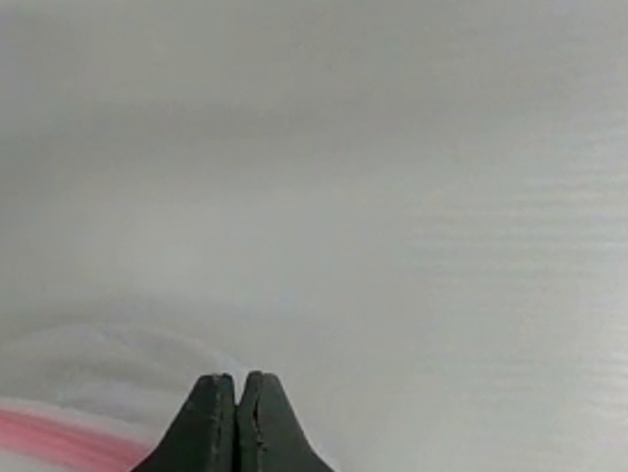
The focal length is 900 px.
Q: Estimate the depth separation of the spot at pixel x=337, y=378 relative to the spot at pixel x=189, y=447. Give it in inches. Reply in plain English.
A: Depth-wise, the spot at pixel x=337, y=378 exceeds the spot at pixel x=189, y=447 by 6.9 inches.
Q: Say the depth of the spot at pixel x=40, y=277. Give it in inches. Reply in plain English.
A: The spot at pixel x=40, y=277 sits 12.1 inches from the camera.
Q: Next, the distance between the spot at pixel x=196, y=33 and the spot at pixel x=40, y=277. Give it in inches. Reply in plain English.
A: The 3D distance between the spot at pixel x=196, y=33 and the spot at pixel x=40, y=277 comes to 3.9 inches.
Q: Estimate the real-world distance between the spot at pixel x=337, y=378 and the spot at pixel x=525, y=431. Give it in inches. Reply in plain English.
A: In the real scene, the spot at pixel x=337, y=378 and the spot at pixel x=525, y=431 are separated by 2.3 inches, point to point.
Q: From this vantage point, how far off is the spot at pixel x=95, y=189 in inches? Reply in plain English.
A: The depth of the spot at pixel x=95, y=189 is 12.0 inches.
